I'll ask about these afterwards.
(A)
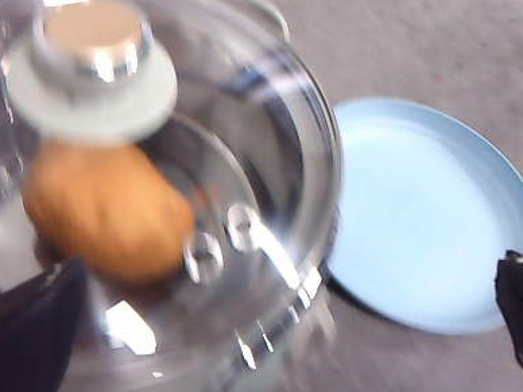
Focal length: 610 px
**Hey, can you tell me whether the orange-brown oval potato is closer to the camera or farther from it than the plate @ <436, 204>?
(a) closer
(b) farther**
a

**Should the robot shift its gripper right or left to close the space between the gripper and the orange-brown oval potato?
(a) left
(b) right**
a

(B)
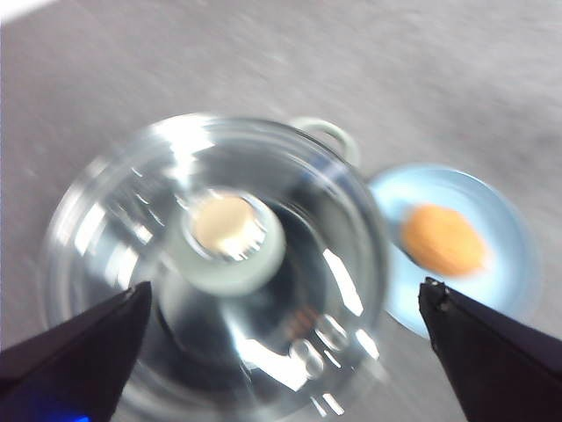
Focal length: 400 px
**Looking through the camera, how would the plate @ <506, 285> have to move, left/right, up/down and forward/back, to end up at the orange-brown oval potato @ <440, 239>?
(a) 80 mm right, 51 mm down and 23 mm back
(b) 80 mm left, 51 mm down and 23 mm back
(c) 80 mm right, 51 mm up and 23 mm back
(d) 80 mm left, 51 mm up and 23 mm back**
d

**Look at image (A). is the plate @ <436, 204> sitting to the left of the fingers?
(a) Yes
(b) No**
b

